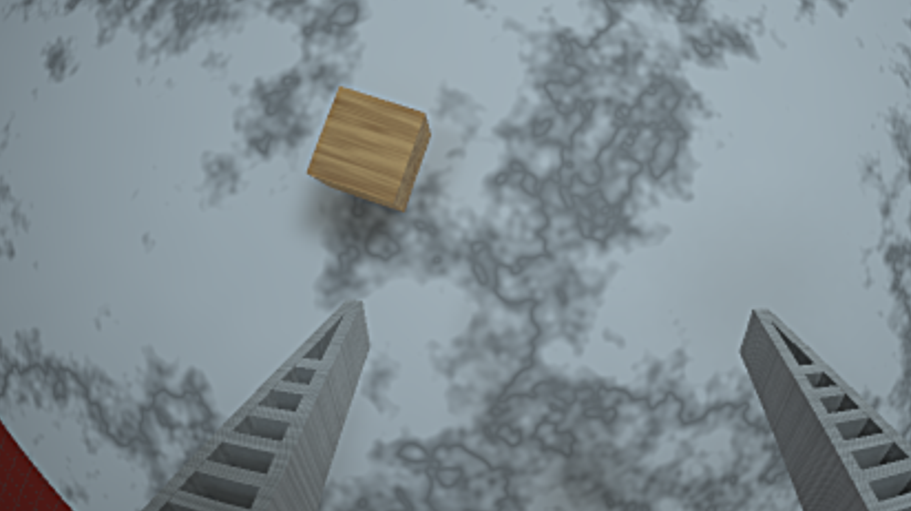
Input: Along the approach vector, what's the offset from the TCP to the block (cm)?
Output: 5.1
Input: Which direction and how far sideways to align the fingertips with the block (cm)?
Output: left by 5.7
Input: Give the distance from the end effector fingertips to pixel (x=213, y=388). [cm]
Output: 14.2
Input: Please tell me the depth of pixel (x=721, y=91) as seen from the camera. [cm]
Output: 20.9
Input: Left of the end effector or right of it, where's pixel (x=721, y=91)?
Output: right
